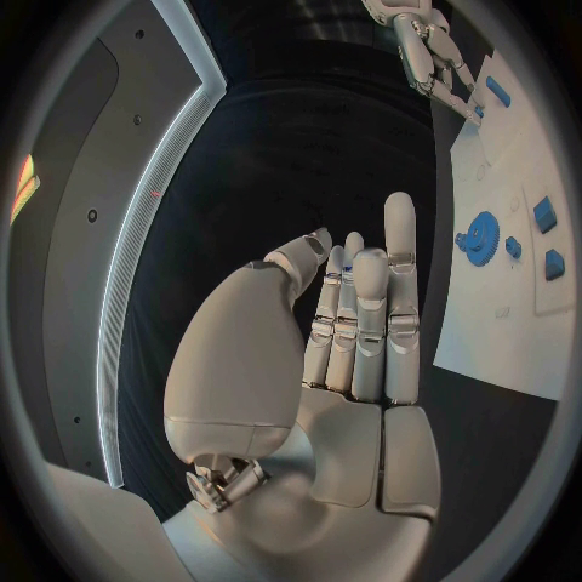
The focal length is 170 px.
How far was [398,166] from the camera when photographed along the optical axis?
0.560 meters

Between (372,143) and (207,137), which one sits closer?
(372,143)

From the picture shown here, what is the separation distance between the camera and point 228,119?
0.860m

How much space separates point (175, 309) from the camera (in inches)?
32.24

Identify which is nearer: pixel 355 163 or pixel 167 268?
pixel 355 163

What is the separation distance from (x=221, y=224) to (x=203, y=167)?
444 mm

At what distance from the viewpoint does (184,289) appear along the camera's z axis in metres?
0.808

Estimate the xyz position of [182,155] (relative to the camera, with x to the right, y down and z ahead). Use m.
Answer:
(-0.879, -0.870, 0.959)

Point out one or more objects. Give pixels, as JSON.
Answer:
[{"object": "blue gear", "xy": [483, 234]}, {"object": "white task board", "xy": [502, 326]}]

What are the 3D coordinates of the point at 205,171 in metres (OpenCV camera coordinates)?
(-0.557, -0.616, 0.854)

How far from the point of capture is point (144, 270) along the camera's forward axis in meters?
0.945

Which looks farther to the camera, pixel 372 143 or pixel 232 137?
pixel 232 137

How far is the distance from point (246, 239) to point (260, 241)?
0.237 feet

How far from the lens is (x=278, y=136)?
0.732 meters

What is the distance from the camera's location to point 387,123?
1.915ft

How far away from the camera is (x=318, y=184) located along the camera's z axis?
65.4 cm

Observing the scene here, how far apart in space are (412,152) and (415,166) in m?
0.076

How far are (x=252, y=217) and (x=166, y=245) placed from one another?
0.676m
